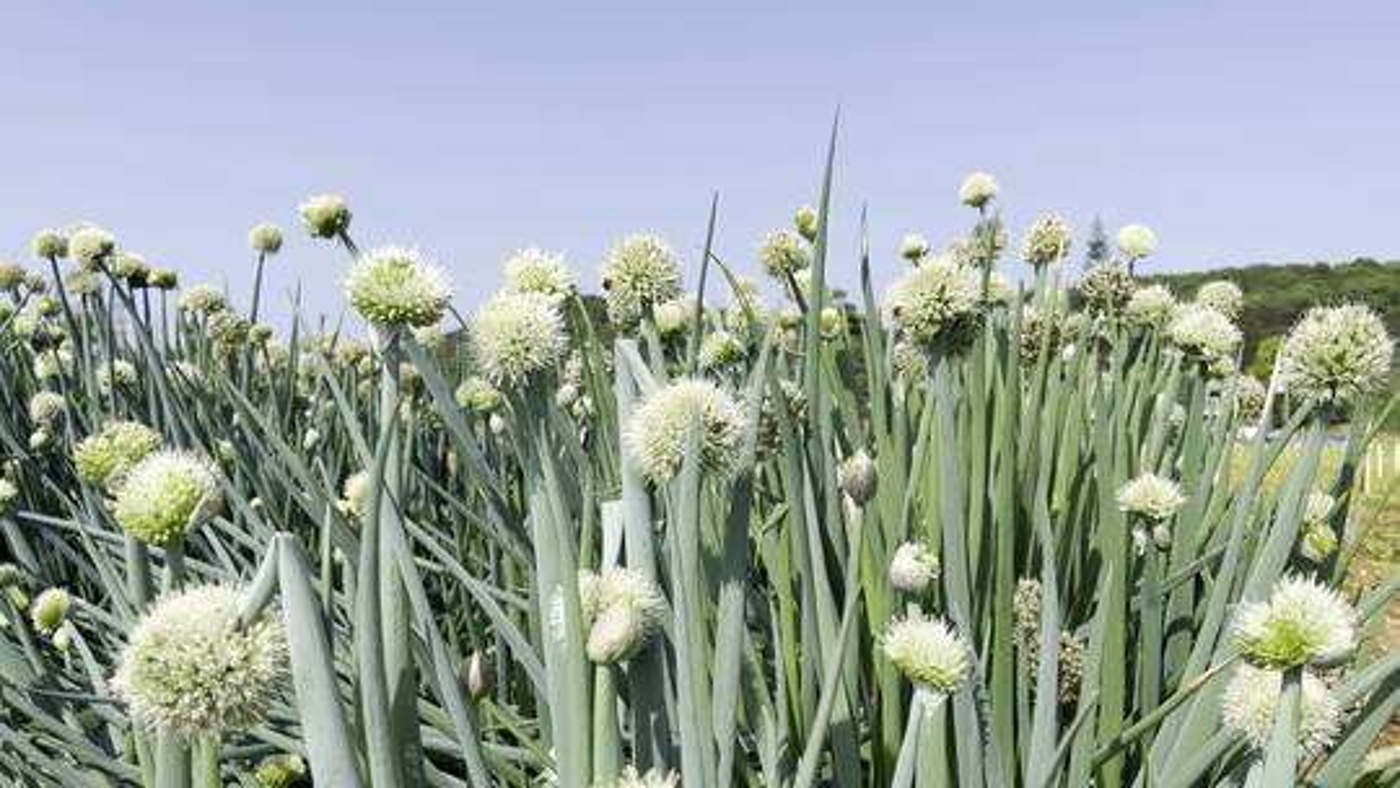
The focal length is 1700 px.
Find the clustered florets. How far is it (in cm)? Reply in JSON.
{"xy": [203, 664], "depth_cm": 55.9}
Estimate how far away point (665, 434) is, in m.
0.667
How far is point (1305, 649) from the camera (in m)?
0.616
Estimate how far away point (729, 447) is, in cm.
69.1
